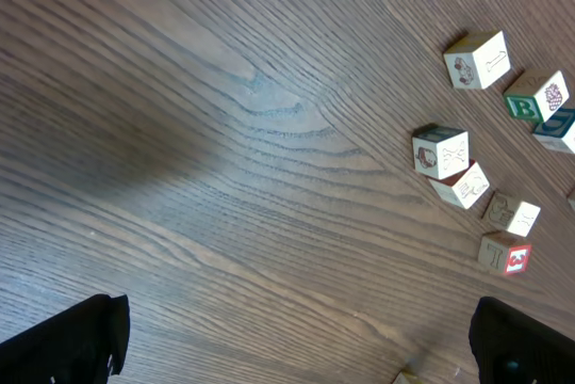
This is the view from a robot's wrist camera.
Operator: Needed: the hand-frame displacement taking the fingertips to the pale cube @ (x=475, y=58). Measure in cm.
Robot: 13.7 centimetres to the right; 5.0 centimetres up; 19.6 centimetres forward.
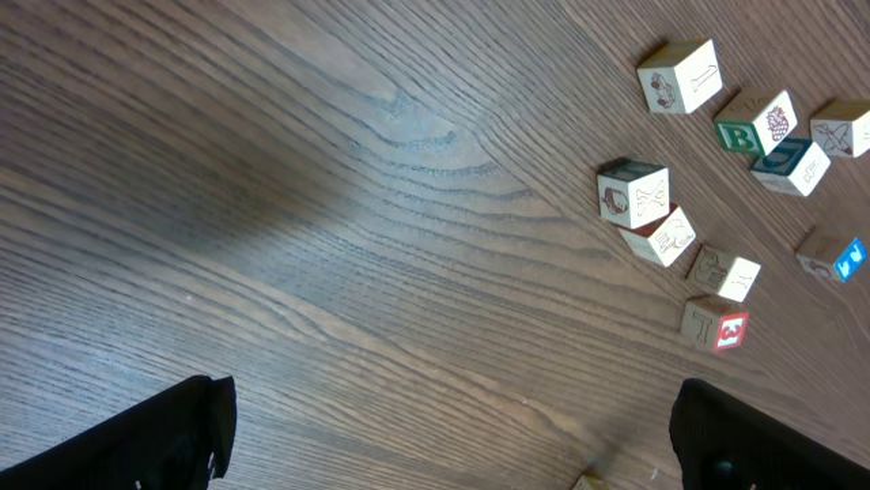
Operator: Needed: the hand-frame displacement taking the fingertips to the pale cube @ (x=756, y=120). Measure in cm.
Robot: 20.1 centimetres to the right; 2.3 centimetres up; 21.2 centimetres forward.
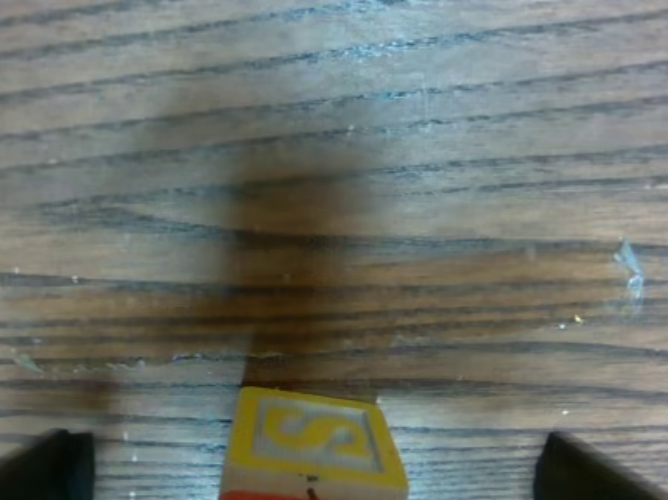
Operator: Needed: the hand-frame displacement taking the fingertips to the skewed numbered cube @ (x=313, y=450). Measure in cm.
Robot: 0.4 centimetres to the right; 0.7 centimetres up; 0.5 centimetres back.
